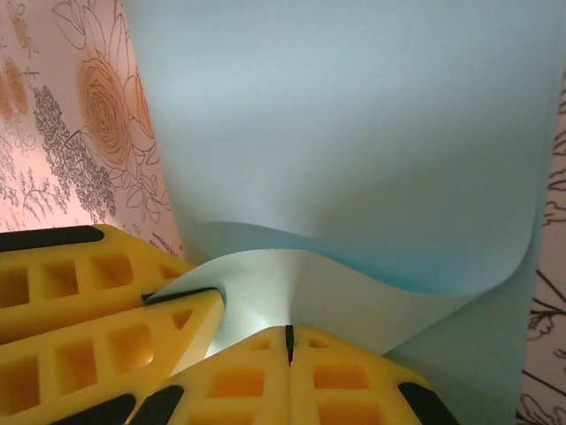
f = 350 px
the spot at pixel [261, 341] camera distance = 8.1 cm
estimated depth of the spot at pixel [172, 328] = 8.9 cm
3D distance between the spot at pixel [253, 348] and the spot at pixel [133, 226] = 9.1 cm
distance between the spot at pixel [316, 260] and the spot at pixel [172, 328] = 4.2 cm
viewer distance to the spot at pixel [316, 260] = 8.0 cm
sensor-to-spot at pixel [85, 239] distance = 9.7 cm
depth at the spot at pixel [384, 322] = 7.2 cm
